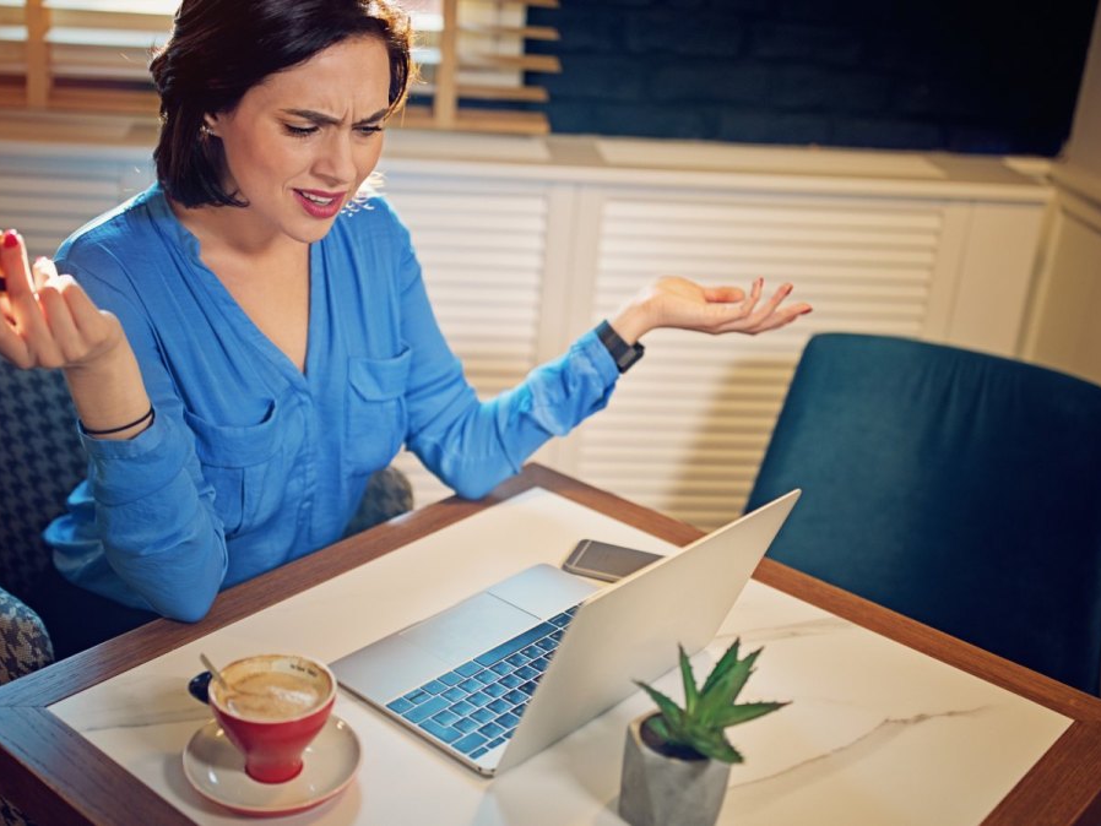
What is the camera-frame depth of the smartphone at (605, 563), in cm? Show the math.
Edges: (578, 541), (660, 559)
Physical span parallel to the image plane ≈ 9.4 cm
Span in the image = √((660 - 578)² + (559 - 541)²) = 84 px
Focal length ≈ 1310 px
Depth = focal length · physical span / span in the image = 1310 · 9.4 / 84 = 146.6 cm
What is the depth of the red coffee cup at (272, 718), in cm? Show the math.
Edges: (272, 653), (272, 784)
Physical span parallel to the image plane ≈ 10.6 cm
Span in the image = 784 - 653 = 131 px
Depth = focal length · physical span / span in the image = 1310 · 10.6 / 131 = 106.0 cm
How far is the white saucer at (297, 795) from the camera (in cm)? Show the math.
Edges: (182, 770), (360, 763)
Physical span parallel to the image plane ≈ 14.7 cm
Span in the image = √((360 - 182)² + (770 - 763)²) = 178 px
Depth = focal length · physical span / span in the image = 1310 · 14.7 / 178 = 108.2 cm
